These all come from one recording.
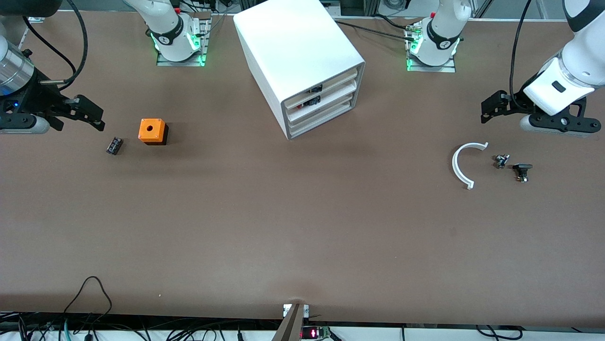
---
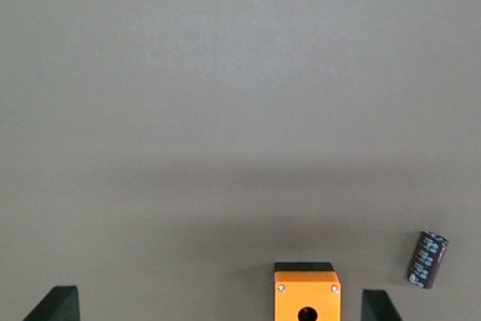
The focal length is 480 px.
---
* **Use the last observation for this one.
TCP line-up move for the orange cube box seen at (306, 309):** right by 7.0 cm / down by 19.0 cm
